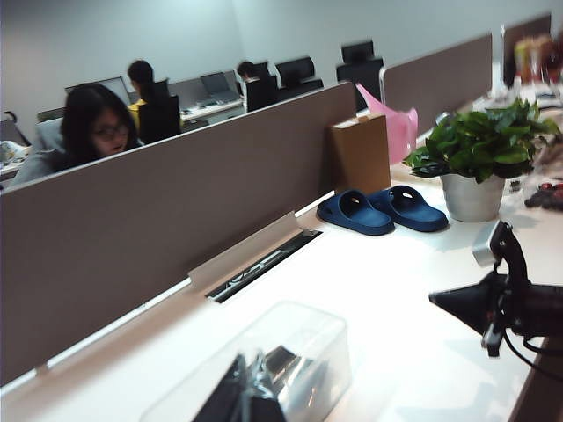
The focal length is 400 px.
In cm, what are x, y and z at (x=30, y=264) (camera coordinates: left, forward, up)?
(43.6, 67.7, -8.8)

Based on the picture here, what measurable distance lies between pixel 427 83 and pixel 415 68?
0.13m

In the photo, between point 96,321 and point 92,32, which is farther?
point 92,32

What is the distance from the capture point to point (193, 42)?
466.3 centimetres

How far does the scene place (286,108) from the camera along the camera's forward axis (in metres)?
1.07

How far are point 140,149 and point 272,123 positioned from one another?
369 mm

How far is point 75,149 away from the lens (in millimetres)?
1296

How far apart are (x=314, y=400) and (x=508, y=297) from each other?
0.28m

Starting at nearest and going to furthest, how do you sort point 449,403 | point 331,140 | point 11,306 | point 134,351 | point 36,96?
point 449,403 < point 11,306 < point 134,351 < point 331,140 < point 36,96

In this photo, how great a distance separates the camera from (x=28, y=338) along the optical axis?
27.35 inches

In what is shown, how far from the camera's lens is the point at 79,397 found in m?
0.66

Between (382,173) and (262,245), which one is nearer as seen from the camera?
(262,245)

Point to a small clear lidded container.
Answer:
(290, 370)

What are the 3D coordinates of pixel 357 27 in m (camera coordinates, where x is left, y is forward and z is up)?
(-0.702, 4.111, 1.891)

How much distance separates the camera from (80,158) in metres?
1.31

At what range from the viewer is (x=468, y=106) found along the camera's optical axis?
2031mm

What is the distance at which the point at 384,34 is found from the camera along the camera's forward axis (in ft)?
13.10

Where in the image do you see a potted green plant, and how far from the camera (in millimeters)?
[479,162], 882 millimeters

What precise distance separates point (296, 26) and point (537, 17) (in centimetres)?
235.6
